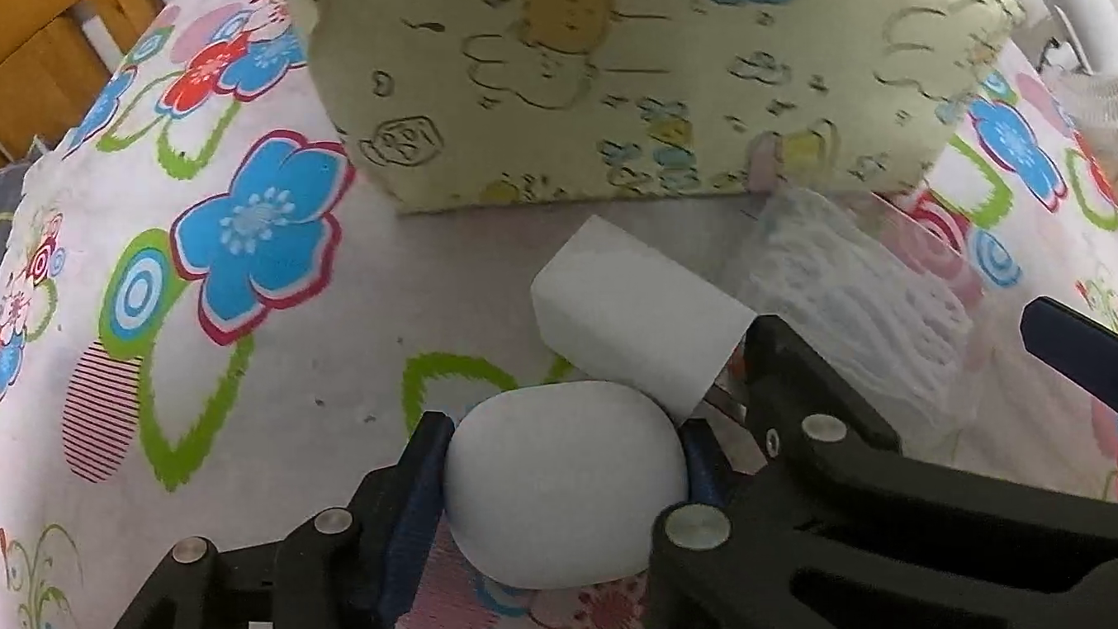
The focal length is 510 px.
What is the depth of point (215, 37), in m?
0.244
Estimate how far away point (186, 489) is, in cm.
12.4
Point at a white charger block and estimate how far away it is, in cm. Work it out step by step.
Position in the image: (637, 312)
Edges: (545, 265), (719, 373)
Apparent span = √((719 - 545)² + (373 - 265)²) = 205 px
True span ≈ 4.5 cm
Depth = focal length · true span / apparent span = 510 · 4.5 / 205 = 11.2 cm
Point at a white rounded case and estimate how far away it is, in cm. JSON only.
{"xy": [563, 509], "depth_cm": 9.8}
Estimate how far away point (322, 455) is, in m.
0.131
